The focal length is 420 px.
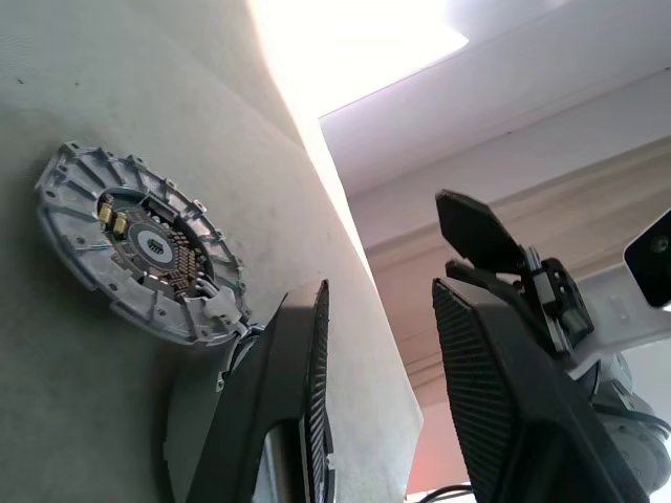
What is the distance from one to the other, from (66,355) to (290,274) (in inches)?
9.37

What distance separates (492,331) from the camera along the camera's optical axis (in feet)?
0.239

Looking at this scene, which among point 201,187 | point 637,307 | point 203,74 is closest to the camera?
point 637,307

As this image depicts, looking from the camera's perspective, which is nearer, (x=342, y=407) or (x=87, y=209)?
(x=87, y=209)

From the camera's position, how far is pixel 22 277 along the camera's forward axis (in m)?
0.121

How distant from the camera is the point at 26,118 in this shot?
14.4cm

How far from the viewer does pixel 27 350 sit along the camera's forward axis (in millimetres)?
116

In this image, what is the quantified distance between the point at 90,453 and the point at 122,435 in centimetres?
1.2

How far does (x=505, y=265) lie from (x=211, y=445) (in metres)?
0.212

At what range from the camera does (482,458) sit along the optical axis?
7.2cm

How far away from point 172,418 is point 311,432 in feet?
0.350

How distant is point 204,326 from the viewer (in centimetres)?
15.3

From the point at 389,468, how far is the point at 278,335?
41.5 cm

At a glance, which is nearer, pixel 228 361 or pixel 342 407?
pixel 228 361

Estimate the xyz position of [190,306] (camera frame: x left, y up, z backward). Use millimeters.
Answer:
(54, -20, -153)

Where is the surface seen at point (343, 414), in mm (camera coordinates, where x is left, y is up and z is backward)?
(-6, -140, -356)

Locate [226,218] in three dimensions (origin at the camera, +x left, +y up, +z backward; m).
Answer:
(0.073, 0.023, -0.278)

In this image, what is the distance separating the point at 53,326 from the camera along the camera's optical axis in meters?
0.126

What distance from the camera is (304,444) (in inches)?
2.49

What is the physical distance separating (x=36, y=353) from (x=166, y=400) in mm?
53

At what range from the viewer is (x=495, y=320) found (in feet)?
0.250

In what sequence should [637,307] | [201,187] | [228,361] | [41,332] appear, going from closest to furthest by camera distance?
[41,332], [228,361], [637,307], [201,187]

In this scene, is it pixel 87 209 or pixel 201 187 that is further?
pixel 201 187
